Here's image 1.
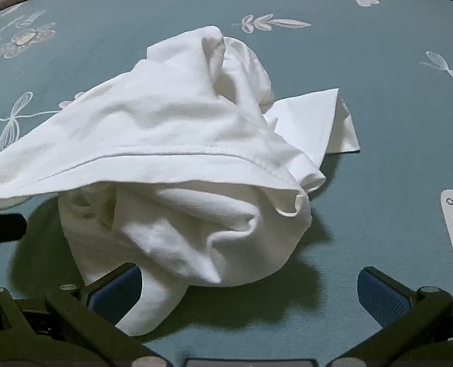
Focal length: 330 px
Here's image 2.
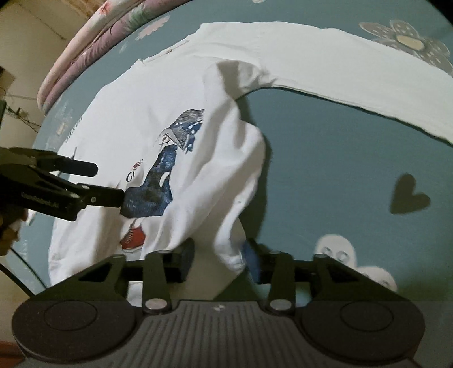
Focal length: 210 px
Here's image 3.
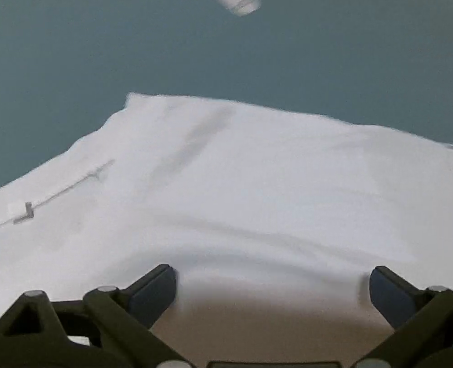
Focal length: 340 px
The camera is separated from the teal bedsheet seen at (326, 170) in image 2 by 157 mm.
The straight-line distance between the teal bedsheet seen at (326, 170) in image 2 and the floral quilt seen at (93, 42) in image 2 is 1141 mm.
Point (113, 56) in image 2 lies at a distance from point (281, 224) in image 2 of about 849 mm.
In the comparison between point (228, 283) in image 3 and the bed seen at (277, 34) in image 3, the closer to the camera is point (228, 283) in image 3.
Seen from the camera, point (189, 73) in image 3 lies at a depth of 227 mm.
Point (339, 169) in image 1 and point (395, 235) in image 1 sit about 75 mm from each other.
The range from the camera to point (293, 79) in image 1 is 372 mm.
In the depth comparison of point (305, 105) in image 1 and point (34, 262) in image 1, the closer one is point (34, 262) in image 1.
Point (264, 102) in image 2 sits 208 mm from the camera.
